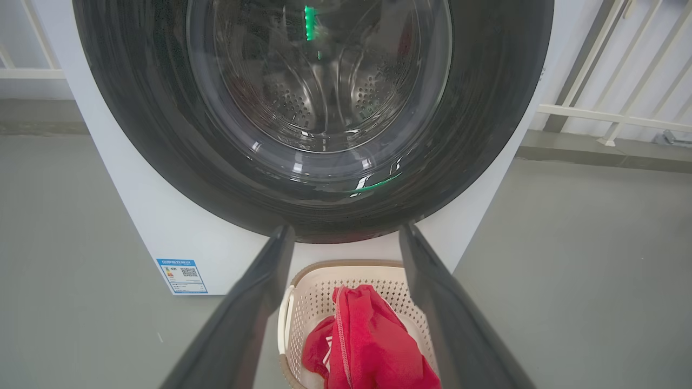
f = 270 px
farther item, the spot at pixel [496, 112] vs the spot at pixel [596, 102]:
spot at pixel [596, 102]
the spot at pixel [458, 247] vs the spot at pixel [569, 329] closest:
spot at pixel [458, 247]
the spot at pixel [448, 148] vs the spot at pixel [362, 237] farther:
spot at pixel [362, 237]
